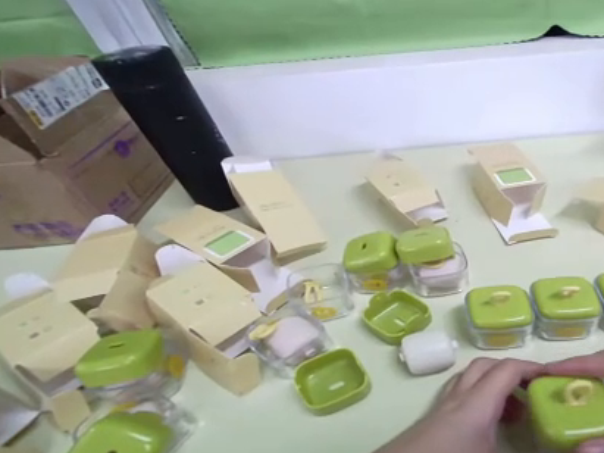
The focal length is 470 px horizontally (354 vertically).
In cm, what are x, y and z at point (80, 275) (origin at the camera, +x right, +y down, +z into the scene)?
(-16.9, 4.9, 45.6)

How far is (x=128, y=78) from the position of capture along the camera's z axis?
1.496 ft

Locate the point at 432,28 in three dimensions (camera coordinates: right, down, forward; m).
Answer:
(0.164, -0.343, 0.566)

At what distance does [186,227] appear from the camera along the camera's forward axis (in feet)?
1.62

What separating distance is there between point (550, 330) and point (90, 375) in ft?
0.99

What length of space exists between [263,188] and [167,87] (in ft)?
0.47

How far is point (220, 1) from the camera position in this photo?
22.81 inches

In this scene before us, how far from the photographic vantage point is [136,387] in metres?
0.36

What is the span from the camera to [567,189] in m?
0.44

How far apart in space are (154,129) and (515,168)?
0.35 meters

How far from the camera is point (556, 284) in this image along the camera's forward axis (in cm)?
30.5

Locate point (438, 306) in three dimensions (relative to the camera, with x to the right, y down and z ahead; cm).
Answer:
(10.8, 8.6, 37.0)

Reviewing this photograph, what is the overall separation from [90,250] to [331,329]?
0.24 meters

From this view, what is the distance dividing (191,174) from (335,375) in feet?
0.98

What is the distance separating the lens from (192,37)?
0.64 m

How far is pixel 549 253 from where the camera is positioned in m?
0.39

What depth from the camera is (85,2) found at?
22.88 inches
